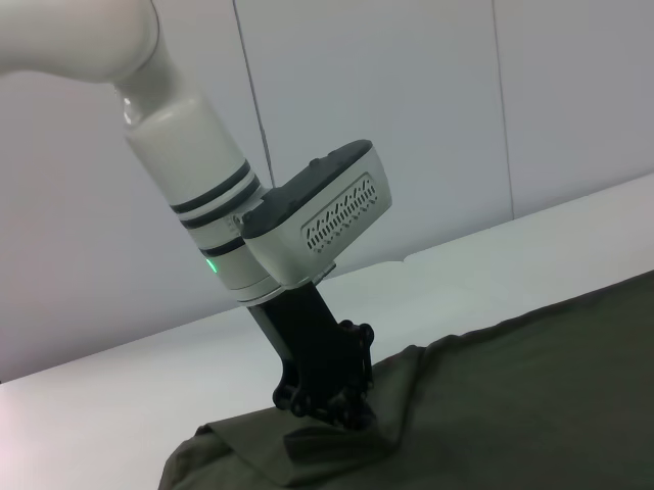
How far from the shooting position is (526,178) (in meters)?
1.01

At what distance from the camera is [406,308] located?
0.74 m

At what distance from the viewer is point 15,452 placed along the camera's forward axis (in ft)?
1.93

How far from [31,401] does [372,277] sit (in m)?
0.45

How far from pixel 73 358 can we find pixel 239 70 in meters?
0.44

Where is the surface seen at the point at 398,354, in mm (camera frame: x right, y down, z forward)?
(62, 102, 590)

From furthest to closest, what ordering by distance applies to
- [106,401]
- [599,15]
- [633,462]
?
[599,15]
[106,401]
[633,462]

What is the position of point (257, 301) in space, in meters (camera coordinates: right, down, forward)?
(-0.052, 0.038, 0.427)

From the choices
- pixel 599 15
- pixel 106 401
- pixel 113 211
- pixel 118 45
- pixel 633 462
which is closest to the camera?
pixel 118 45

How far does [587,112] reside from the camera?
1023 mm

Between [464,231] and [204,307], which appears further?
[464,231]

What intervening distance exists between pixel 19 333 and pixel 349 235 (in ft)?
1.89

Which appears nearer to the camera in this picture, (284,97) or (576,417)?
(576,417)

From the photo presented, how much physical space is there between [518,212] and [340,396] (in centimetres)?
64.7

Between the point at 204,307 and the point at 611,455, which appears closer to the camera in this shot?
the point at 611,455

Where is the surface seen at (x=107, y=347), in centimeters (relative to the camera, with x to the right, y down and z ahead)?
(-29.9, 13.3, 83.0)

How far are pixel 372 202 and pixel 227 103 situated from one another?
0.47 metres

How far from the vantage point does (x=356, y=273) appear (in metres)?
0.91

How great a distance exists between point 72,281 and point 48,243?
56 millimetres

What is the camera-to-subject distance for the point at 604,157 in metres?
1.06

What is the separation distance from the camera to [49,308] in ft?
2.62

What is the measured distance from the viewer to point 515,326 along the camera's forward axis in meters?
0.63

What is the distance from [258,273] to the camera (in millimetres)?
417
